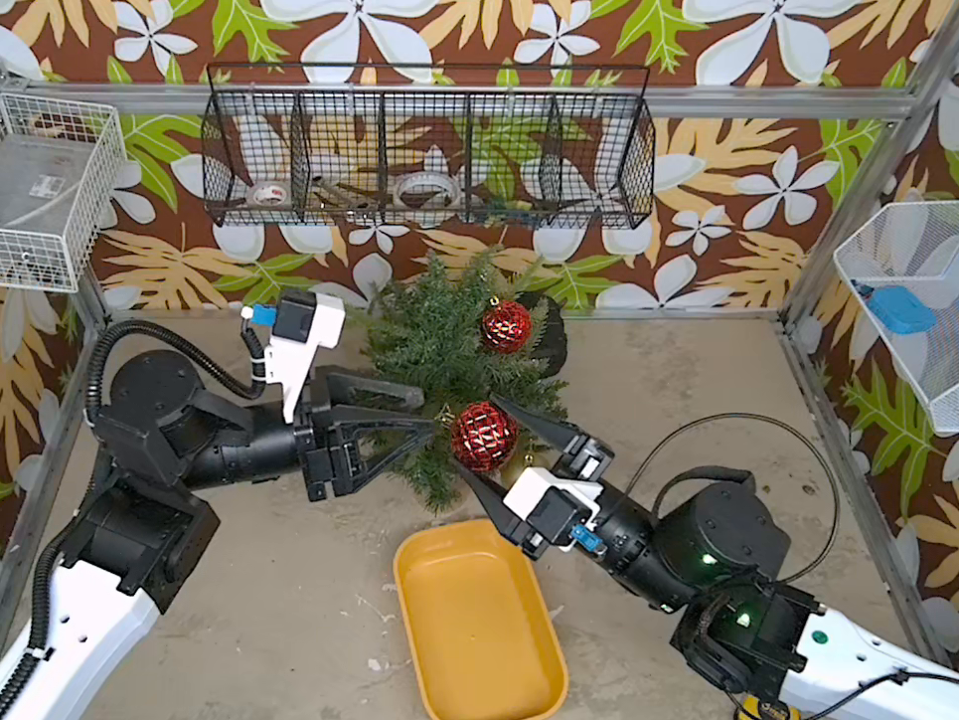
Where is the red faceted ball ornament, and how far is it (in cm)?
(506, 327), 72.5 cm
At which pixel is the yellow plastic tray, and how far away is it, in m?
(458, 586), 0.916 m
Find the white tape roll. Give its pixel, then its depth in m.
(420, 186), 1.007 m
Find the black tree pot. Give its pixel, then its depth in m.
(553, 341), 1.115 m
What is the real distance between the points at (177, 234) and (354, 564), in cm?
58.8
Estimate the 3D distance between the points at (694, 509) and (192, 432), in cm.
33.5
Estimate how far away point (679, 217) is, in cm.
112.5
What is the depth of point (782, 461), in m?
1.05
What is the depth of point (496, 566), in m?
0.93
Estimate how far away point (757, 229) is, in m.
1.14
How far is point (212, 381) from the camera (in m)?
0.57
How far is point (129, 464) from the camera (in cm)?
49.2
